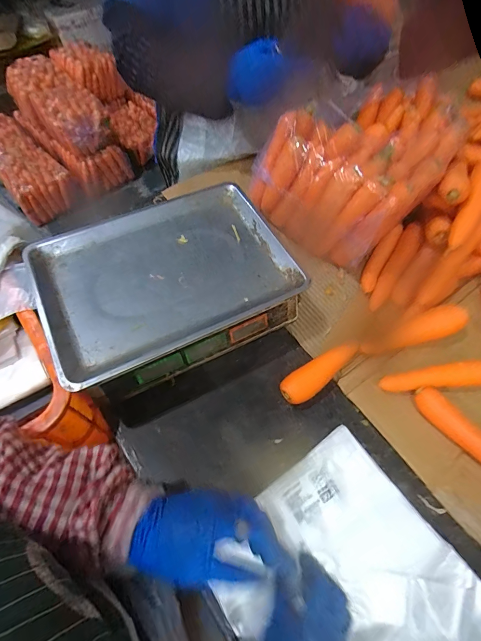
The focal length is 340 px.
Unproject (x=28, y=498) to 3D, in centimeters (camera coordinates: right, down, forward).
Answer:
(-16.3, 13.6, 25.8)

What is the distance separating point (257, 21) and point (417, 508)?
74.9 cm

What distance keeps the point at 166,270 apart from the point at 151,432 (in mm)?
226

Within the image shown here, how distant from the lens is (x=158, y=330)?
433 mm

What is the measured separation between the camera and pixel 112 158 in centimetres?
175.7

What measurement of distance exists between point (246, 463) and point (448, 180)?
492 mm

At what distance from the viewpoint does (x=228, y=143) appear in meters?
0.69

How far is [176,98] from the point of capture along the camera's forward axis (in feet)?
2.25

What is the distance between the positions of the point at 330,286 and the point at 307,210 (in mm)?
134

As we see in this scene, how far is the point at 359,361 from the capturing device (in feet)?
1.66

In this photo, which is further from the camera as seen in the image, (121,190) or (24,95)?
(121,190)

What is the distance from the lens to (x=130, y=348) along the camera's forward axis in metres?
0.42

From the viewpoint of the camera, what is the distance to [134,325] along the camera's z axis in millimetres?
438

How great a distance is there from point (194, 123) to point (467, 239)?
0.55m

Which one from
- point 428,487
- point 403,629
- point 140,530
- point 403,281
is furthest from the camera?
point 403,281

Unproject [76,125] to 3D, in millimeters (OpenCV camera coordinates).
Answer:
(-753, -897, 1548)

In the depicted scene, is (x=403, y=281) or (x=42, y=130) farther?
(x=42, y=130)

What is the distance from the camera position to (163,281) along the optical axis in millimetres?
479

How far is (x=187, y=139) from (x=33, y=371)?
0.54 metres

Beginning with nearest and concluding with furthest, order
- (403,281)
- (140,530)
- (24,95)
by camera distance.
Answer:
(140,530), (403,281), (24,95)

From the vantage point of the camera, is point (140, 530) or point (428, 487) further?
point (428, 487)

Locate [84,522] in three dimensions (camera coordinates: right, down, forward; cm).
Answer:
(-11.7, 15.2, 25.3)

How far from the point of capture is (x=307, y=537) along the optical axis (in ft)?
1.29
